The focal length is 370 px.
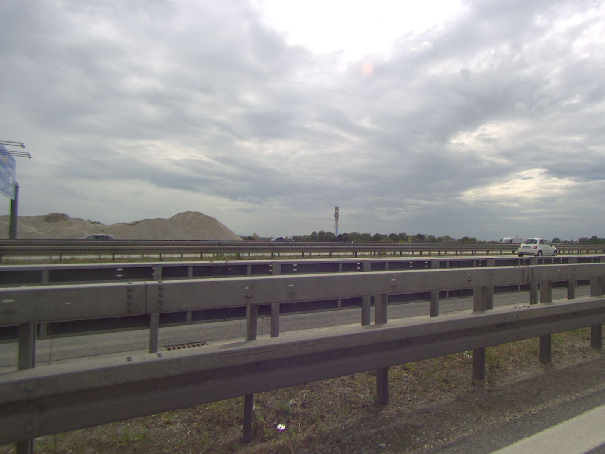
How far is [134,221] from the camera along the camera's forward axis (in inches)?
3076

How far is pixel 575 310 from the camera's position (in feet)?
14.3

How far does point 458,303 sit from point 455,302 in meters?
0.08

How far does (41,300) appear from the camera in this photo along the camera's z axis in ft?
25.4

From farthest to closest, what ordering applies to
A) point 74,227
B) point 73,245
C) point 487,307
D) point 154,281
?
point 74,227 → point 73,245 → point 487,307 → point 154,281

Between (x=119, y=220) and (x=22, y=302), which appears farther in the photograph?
(x=119, y=220)

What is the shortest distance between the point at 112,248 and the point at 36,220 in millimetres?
70104

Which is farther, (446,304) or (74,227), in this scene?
(74,227)

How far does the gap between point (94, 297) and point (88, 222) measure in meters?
80.1

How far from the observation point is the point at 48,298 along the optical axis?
7.82 metres

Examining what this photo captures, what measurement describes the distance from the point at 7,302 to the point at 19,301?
0.19 meters

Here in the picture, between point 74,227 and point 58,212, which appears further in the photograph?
point 58,212

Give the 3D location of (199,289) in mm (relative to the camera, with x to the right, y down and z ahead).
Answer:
(-2500, 1482, 9268)

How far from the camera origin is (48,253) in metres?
18.6

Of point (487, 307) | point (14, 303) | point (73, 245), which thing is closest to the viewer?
point (487, 307)

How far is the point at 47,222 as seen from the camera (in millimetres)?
74532

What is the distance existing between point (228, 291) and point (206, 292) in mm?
506

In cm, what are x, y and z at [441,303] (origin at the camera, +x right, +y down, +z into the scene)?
(310, 162, 809)

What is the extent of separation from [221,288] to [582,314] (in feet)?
24.8

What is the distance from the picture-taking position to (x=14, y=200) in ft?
146

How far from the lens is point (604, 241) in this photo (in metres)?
27.3

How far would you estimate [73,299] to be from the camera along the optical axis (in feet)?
25.9

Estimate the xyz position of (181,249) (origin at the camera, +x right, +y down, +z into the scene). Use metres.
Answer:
(-6.01, 1.09, 19.03)
